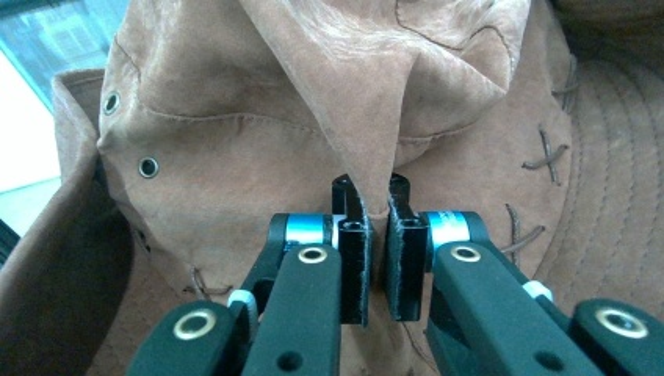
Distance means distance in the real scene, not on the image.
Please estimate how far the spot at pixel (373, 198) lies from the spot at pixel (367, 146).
approximately 14 millimetres
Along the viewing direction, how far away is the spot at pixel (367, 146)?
approximately 93 millimetres
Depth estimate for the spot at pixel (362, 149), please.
approximately 93 millimetres
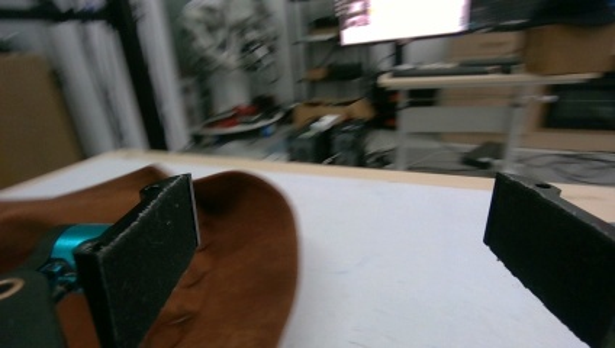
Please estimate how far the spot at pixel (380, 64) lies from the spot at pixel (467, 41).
approximately 1092 millimetres
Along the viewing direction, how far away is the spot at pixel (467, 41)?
approximately 2234 millimetres
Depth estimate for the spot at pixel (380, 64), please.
approximately 3239 millimetres
